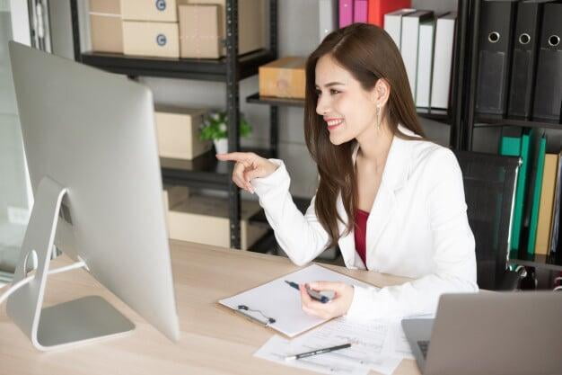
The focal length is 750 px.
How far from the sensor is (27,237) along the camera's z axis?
1.44m

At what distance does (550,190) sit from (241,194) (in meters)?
1.26

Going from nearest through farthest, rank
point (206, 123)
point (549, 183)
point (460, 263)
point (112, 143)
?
point (112, 143) < point (460, 263) < point (549, 183) < point (206, 123)

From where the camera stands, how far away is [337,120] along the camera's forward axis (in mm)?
1841

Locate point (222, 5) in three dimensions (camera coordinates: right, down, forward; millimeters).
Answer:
(-215, -662, 2734)

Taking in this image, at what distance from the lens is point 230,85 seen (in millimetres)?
2727

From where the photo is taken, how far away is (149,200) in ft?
3.70

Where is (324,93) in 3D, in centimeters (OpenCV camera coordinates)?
(11, -23, 185)

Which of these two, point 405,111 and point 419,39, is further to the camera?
point 419,39

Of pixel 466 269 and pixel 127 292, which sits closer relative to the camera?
pixel 127 292

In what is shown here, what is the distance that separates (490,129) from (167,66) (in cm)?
121

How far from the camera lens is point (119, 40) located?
9.62 feet

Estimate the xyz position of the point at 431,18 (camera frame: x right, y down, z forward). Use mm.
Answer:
(502, -564, 2502)

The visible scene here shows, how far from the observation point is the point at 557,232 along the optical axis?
95.7 inches

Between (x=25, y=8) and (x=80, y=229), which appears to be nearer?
(x=80, y=229)

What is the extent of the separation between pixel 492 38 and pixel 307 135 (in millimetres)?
726

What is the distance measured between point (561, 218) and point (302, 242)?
3.46ft

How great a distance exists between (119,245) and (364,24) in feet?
2.93

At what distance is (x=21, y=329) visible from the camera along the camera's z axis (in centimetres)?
143

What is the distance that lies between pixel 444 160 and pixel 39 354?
0.99 m

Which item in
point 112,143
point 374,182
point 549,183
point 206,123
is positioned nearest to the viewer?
point 112,143

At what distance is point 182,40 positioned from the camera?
2783mm

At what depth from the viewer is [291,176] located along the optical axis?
3.13m
